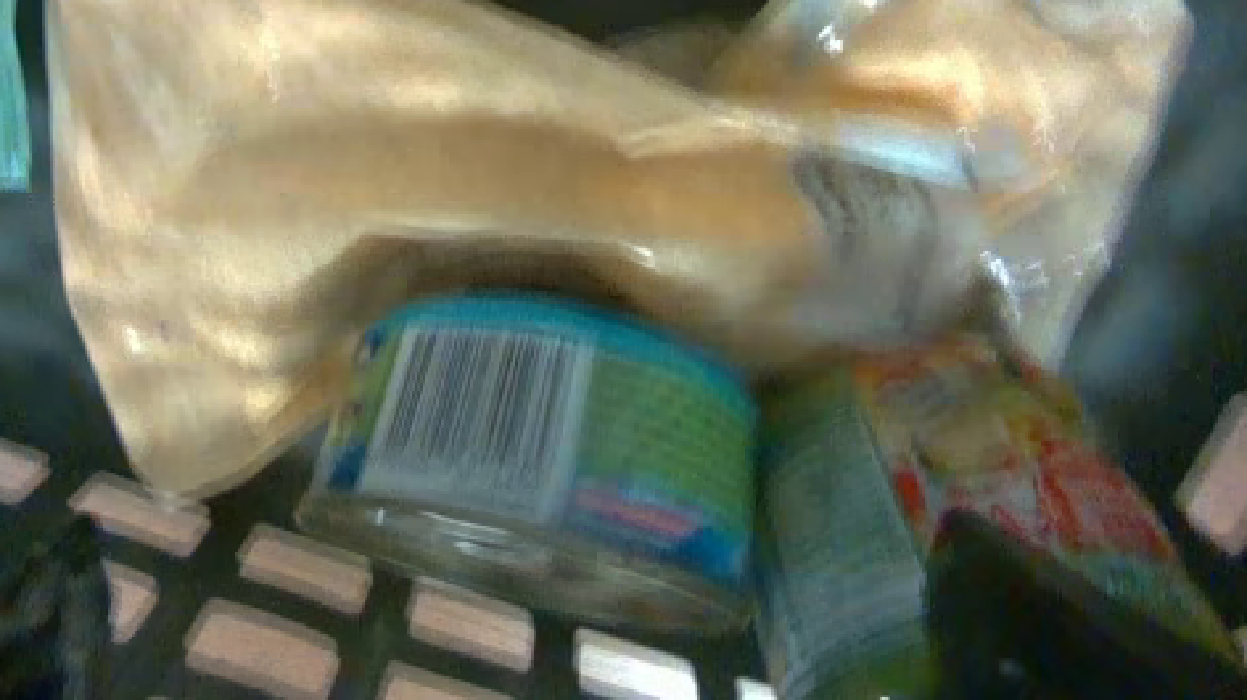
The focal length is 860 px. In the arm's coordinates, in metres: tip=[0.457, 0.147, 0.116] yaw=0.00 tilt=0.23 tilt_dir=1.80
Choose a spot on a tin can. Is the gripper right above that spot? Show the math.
Tin can: pixel (534, 450)
Going straight down, the gripper lands at: (537, 442)
Error right in the image ≈ -0.001 m
Error up in the image ≈ -0.001 m
Image right, in the arm's axes = (cos(yaw), sin(yaw)) = (cos(0.00), sin(0.00)) = (1.000, 0.000)
Image up, in the arm's axes = (-sin(yaw), cos(yaw)) = (0.000, 1.000)
Move = error right × image right + error up × image up = -0.001 × (1.000, 0.000) + (-0.001) × (0.000, 1.000) = (-0.001, -0.001) m
Target = tip + move = (0.457, 0.147) + (-0.001, -0.001) = (0.456, 0.146) m
Length of the move = √((-0.001)² + (-0.001)²) = 0.001 m
Lined up (within 0.02 m)? 0.001 < 0.02, so yes
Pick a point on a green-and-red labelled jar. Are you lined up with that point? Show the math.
Green-and-red labelled jar: pixel (931, 497)
Going straight down, the gripper lands at: (537, 442)
Error right in the image ≈ 0.059 m
Error up in the image ≈ -0.010 m
Image right, in the arm's axes = (cos(yaw), sin(yaw)) = (cos(0.00), sin(0.00)) = (1.000, 0.000)
Image up, in the arm's axes = (-sin(yaw), cos(yaw)) = (0.000, 1.000)
Move = error right × image right + error up × image up = 0.059 × (1.000, 0.000) + (-0.010) × (0.000, 1.000) = (0.059, -0.010) m
Target = tip + move = (0.457, 0.147) + (0.059, -0.010) = (0.516, 0.137) m
Length of the move = √(0.059² + (-0.010)²) = 0.060 m
Lined up (within 0.02 m)? 0.060 ≥ 0.02, so no
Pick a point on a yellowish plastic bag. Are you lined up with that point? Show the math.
Yellowish plastic bag: pixel (350, 167)
Going straight down, the gripper lands at: (537, 442)
Error right in the image ≈ -0.032 m
Error up in the image ≈ 0.037 m
Image right, in the arm's axes = (cos(yaw), sin(yaw)) = (cos(0.00), sin(0.00)) = (1.000, 0.000)
Image up, in the arm's axes = (-sin(yaw), cos(yaw)) = (0.000, 1.000)
Move = error right × image right + error up × image up = -0.032 × (1.000, 0.000) + 0.037 × (0.000, 1.000) = (-0.032, 0.037) m
Target = tip + move = (0.457, 0.147) + (-0.032, 0.037) = (0.425, 0.184) m
Length of the move = √((-0.032)² + 0.037²) = 0.049 m
Lined up (within 0.02 m)? 0.049 ≥ 0.02, so no
